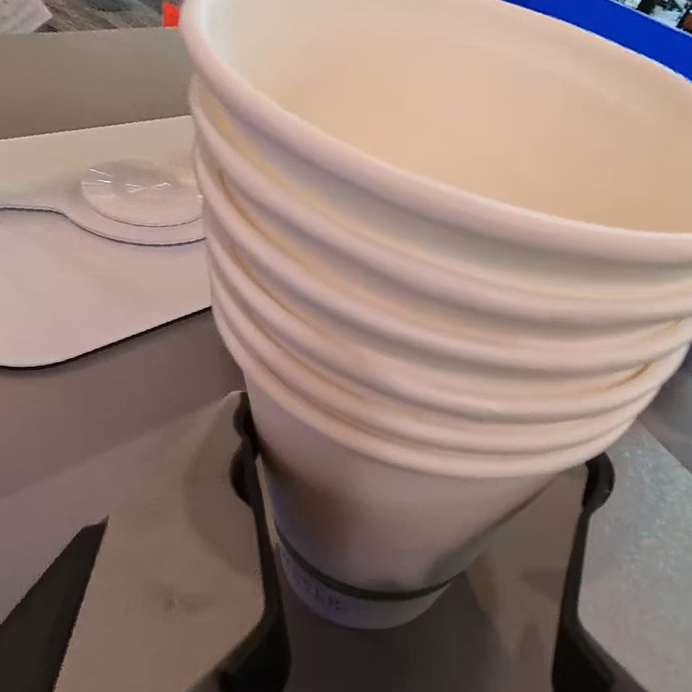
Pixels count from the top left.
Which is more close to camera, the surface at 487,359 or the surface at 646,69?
the surface at 487,359
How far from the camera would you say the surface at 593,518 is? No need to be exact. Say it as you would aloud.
eight centimetres
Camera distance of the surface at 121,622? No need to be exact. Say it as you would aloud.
seven centimetres
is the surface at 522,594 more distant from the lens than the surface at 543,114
yep
